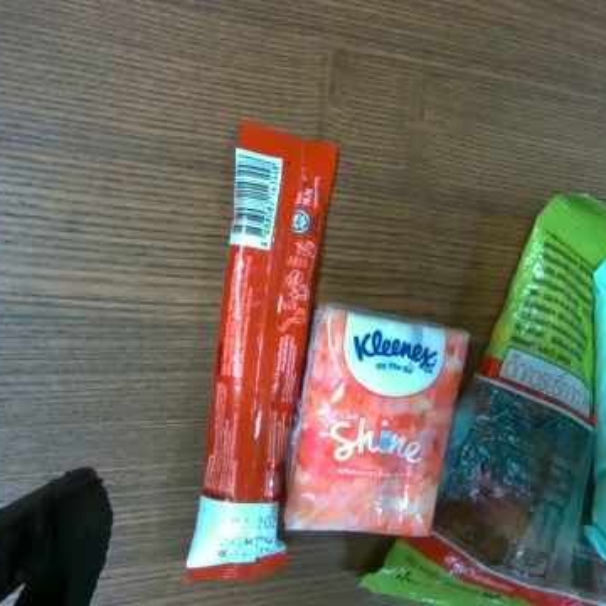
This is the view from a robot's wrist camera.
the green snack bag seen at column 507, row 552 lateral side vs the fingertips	right
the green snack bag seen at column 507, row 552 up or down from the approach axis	down
